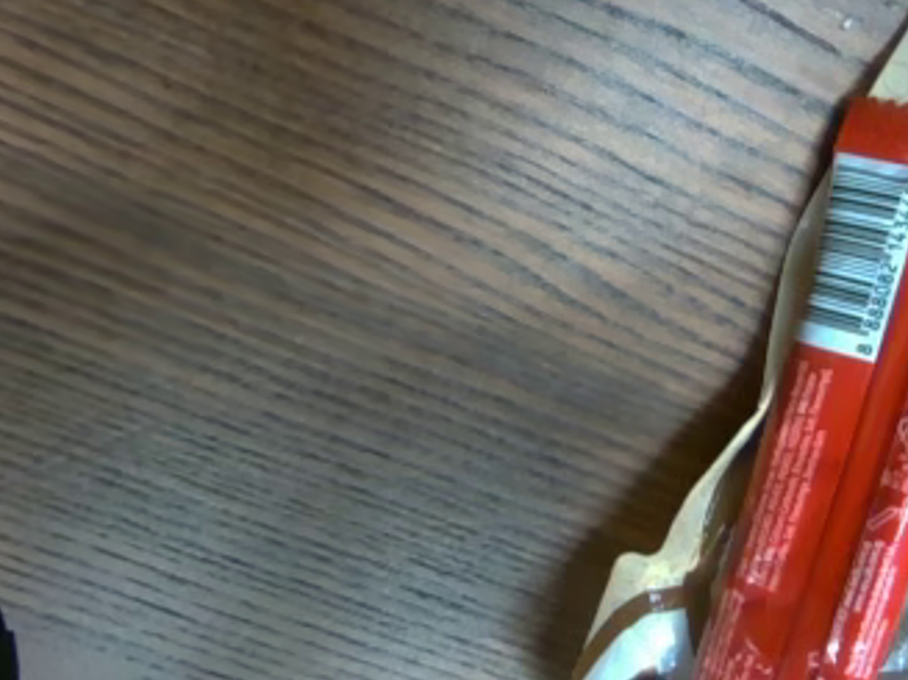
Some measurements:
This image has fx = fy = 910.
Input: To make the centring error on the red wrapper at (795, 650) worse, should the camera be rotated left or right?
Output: left
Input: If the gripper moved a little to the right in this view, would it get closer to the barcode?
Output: yes
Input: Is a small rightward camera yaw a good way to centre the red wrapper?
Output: yes
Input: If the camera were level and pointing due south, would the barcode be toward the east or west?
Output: west
